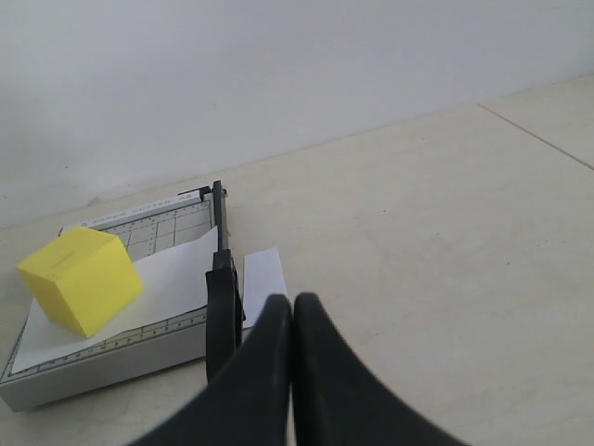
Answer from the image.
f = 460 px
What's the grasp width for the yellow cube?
81 millimetres

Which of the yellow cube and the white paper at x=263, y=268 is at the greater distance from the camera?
the white paper

